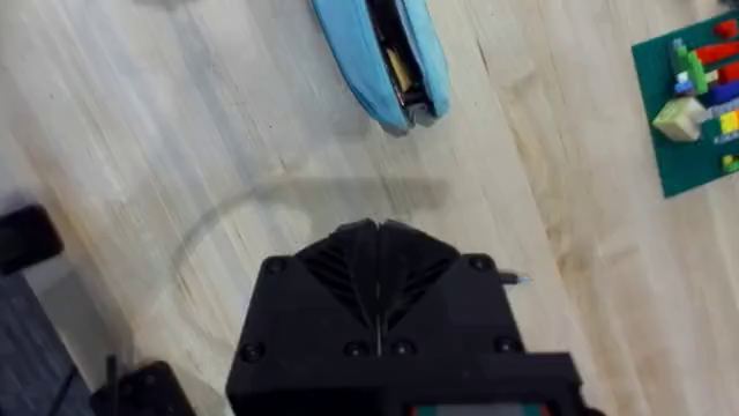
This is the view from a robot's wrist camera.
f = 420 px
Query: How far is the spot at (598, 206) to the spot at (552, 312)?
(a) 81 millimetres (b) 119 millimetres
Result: b
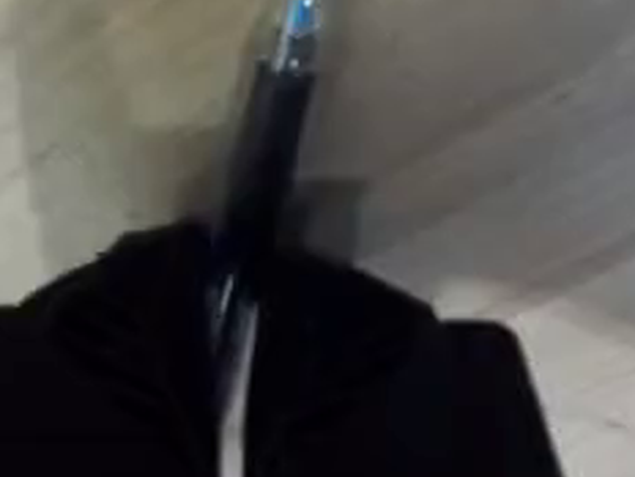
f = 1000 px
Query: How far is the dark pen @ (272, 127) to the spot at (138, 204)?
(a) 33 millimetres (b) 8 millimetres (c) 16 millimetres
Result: a
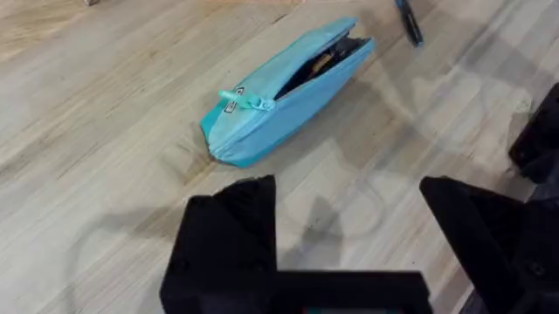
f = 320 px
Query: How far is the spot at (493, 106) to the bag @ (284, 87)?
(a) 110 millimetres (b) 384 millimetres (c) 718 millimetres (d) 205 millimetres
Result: b
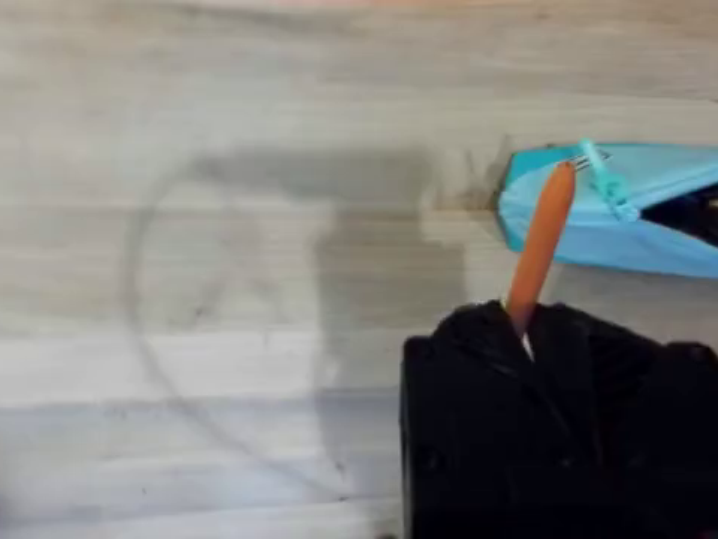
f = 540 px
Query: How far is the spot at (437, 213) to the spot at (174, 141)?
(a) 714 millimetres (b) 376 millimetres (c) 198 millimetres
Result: c
